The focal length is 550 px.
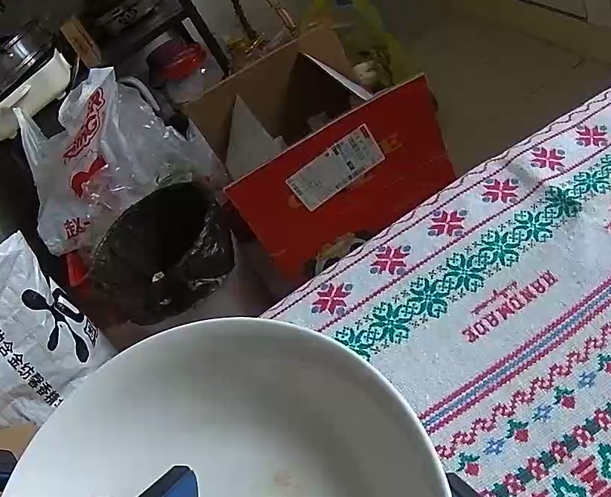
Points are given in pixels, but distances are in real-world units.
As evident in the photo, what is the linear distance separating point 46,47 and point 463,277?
1.198 m

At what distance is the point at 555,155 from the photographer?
0.228 meters

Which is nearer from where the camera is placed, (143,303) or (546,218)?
(546,218)

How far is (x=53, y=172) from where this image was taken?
3.615 feet

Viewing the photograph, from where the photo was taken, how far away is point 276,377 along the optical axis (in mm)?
168

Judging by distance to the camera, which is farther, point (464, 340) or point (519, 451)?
point (464, 340)

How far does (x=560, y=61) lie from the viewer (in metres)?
1.208

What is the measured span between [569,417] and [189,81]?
132.1 centimetres

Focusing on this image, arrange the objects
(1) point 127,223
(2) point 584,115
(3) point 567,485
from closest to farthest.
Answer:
(3) point 567,485
(2) point 584,115
(1) point 127,223

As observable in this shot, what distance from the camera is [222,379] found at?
6.92 inches

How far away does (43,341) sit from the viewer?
715mm

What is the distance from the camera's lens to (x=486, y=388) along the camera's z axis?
0.566ft

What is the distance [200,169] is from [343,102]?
29.1 cm

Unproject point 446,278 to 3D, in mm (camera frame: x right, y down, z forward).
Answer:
(54, 11, 209)

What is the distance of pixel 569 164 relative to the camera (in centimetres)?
22.2

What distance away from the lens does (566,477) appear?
5.59 inches

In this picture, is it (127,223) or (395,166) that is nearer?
(395,166)

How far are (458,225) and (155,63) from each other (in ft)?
4.353

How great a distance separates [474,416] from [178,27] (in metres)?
1.453

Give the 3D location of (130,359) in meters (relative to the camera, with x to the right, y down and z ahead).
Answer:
(-0.061, 0.037, 0.184)

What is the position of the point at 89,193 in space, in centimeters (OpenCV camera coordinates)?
(-43.2, -12.4, 106.0)

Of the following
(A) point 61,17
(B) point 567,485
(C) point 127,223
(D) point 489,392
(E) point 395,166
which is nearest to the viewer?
(B) point 567,485

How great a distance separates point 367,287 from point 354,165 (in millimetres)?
548
